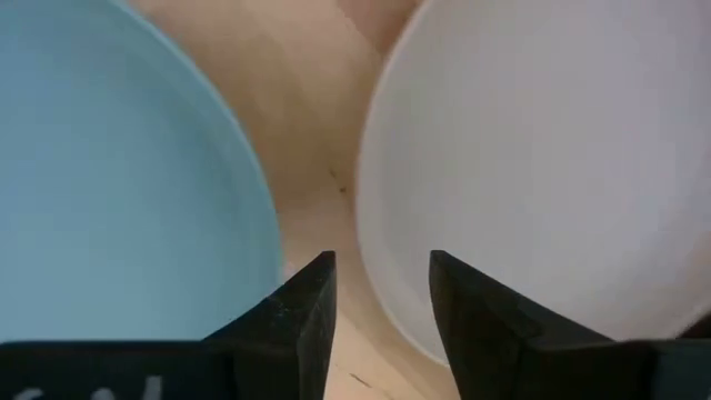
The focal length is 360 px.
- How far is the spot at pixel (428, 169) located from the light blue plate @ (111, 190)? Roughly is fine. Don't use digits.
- Five inches.
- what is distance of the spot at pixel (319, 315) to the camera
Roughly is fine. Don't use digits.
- Three inches.
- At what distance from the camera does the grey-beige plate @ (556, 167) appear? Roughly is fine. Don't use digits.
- Six inches.
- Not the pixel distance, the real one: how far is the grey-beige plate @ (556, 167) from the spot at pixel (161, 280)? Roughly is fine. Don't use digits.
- Seven inches.
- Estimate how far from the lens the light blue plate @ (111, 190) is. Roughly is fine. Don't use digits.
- Five inches.
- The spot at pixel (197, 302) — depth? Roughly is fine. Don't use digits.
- Six inches.
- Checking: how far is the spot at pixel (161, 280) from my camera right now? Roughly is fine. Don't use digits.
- Six inches.
